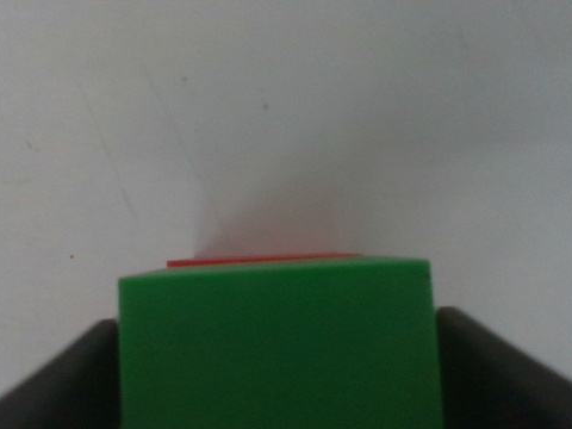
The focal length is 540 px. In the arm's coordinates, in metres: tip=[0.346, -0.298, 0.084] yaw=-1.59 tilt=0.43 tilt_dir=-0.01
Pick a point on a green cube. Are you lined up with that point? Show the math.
Green cube: pixel (277, 344)
Spot straight below the gripper: (283, 346)
Offset right in the image ≈ -0.001 m
Offset up in the image ≈ 0.007 m
Image right, in the arm's axes = (cos(yaw), sin(yaw)) = (cos(-1.59), sin(-1.59)) = (-0.019, -1.000)
Image up, in the arm's axes = (-sin(yaw), cos(yaw)) = (1.000, -0.019)
Move = offset right · image right + offset up · image up = -0.001 · (-0.019, -1.000) + 0.007 · (1.000, -0.019) = (0.007, 0.001) m
Target = tip + move = (0.346, -0.298) + (0.007, 0.001) = (0.353, -0.297) m
Length of the move = √(0.007² + 0.001²) = 0.007 m
Lined up (within 0.02 m)? 0.007 < 0.02, so yes
